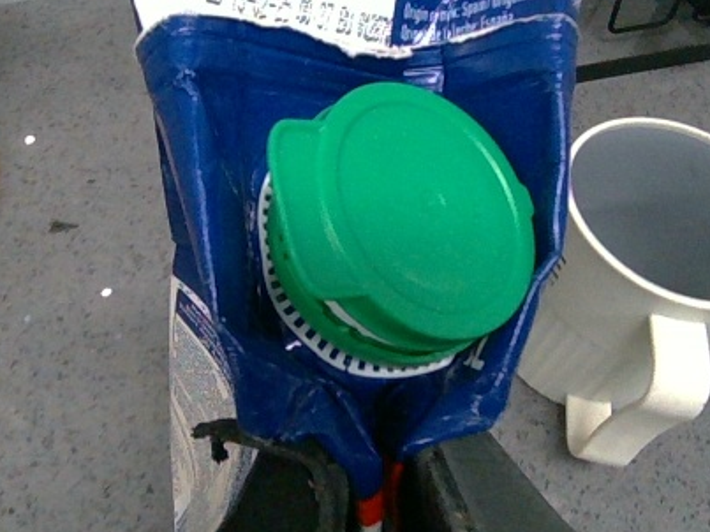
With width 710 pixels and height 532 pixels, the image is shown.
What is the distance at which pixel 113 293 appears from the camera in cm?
30.5

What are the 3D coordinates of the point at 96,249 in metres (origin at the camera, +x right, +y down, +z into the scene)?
(-0.120, -0.008, 0.317)

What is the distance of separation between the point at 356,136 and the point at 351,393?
0.028m

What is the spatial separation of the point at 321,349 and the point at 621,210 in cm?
24.9

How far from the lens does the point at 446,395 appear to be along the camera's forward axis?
78 mm

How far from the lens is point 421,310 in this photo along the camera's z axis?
0.069 m

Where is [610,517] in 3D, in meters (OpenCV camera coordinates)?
(0.096, 0.095, 0.280)

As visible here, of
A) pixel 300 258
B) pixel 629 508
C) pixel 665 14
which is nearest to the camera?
pixel 300 258

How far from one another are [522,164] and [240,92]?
34mm

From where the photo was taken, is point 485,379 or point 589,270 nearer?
point 485,379

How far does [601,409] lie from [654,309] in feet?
0.222

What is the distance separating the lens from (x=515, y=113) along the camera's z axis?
86 mm

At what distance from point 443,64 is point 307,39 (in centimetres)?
1.8

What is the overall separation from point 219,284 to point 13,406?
0.784ft

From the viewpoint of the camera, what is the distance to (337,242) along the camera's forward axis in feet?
0.221

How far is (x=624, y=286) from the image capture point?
8.96 inches

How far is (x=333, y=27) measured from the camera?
83 millimetres

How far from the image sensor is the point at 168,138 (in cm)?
7.3

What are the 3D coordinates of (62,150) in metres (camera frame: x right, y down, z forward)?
(-0.150, -0.059, 0.348)

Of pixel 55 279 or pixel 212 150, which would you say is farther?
pixel 55 279

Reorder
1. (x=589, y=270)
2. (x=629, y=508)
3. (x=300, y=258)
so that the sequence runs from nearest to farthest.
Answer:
1. (x=300, y=258)
2. (x=589, y=270)
3. (x=629, y=508)

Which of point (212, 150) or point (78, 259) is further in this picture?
point (78, 259)

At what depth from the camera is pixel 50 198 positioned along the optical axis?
12.96 inches
